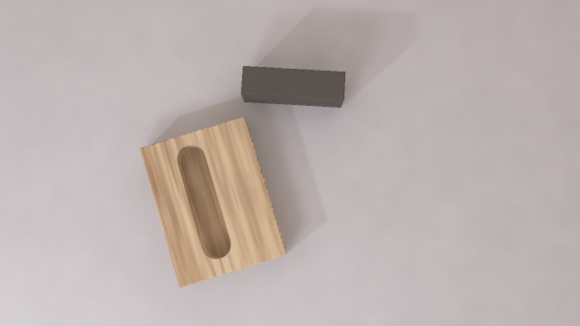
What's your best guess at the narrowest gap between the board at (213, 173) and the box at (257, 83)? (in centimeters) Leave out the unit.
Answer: 1.4
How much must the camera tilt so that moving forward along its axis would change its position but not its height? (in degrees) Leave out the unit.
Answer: 84
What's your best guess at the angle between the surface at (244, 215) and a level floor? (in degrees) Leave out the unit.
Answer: 0
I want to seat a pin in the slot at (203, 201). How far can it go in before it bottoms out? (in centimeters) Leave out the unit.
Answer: 1.6
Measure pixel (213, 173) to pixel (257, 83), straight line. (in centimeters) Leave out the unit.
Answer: 7.5
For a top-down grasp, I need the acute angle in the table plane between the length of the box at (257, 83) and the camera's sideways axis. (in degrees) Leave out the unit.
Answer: 4
